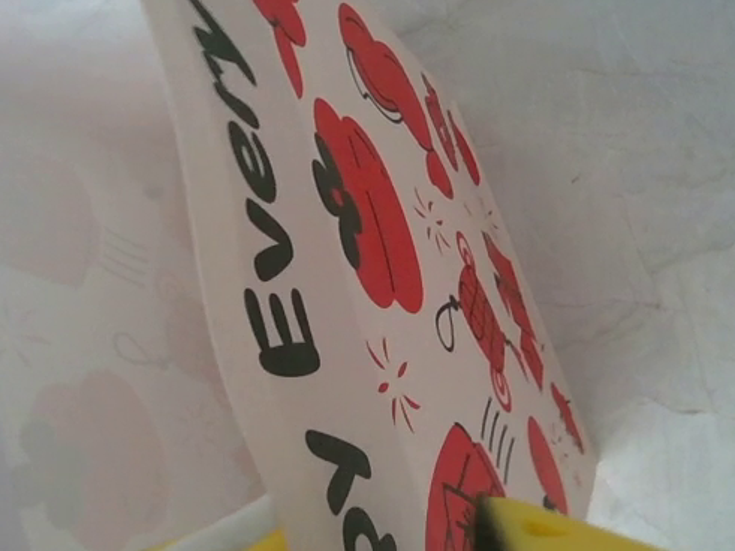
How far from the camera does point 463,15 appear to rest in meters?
0.327

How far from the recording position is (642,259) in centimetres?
28.9

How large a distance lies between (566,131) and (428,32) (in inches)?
3.81

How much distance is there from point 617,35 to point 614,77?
0.067 ft

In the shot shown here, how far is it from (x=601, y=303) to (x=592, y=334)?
17 millimetres

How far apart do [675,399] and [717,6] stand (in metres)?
0.188

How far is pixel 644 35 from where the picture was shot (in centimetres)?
29.0

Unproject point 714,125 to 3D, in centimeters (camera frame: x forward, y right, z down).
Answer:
(27.7, 16.5, -7.2)

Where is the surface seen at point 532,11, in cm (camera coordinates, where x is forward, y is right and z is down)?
(31.2, 8.7, -13.8)

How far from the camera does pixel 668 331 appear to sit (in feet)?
0.933

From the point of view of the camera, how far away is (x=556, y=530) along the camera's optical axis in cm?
7.4

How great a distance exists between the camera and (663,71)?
286mm

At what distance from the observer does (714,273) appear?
0.276 metres

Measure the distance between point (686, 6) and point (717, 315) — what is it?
5.86 inches

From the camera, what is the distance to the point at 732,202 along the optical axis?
273 millimetres

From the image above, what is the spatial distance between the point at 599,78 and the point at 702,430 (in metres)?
0.182

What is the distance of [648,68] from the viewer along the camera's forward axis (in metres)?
0.289

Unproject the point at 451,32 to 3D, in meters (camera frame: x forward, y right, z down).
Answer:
(0.330, 0.047, -0.134)
